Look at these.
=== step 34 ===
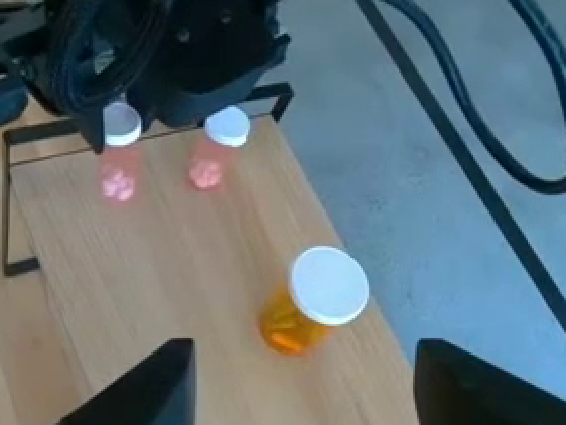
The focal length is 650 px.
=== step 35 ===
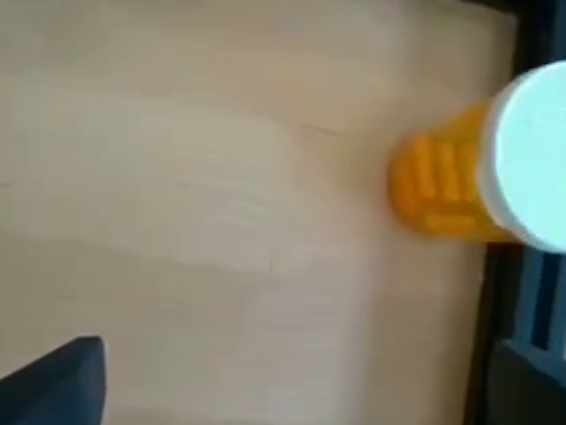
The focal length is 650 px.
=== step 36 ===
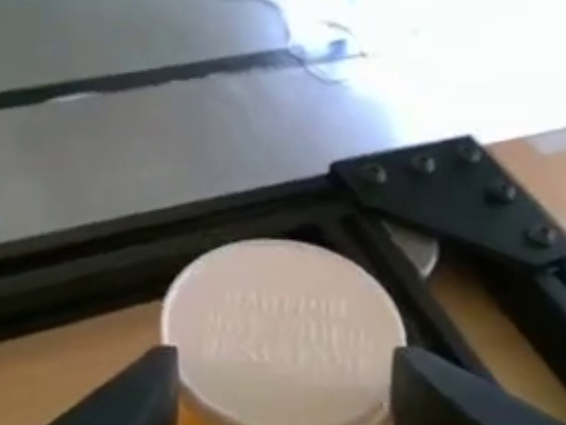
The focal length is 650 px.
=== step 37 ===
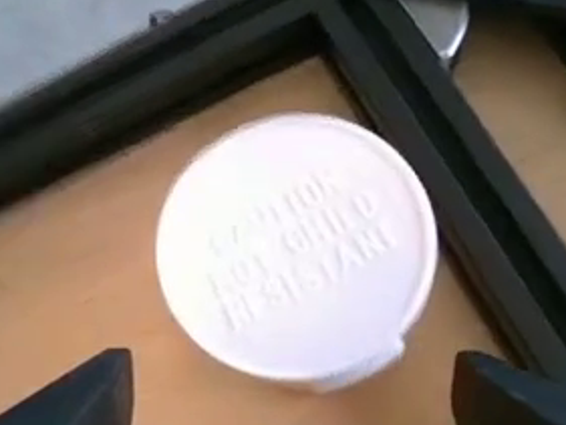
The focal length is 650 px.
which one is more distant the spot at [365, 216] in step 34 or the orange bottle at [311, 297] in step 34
The spot at [365, 216] in step 34
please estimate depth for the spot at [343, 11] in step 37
17.6 centimetres
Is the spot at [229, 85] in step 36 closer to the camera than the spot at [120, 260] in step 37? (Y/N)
N
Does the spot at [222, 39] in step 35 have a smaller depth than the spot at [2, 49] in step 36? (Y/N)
Y
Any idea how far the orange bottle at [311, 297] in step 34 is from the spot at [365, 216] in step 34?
131.8 centimetres
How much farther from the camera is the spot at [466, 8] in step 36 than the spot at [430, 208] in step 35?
204.8 centimetres
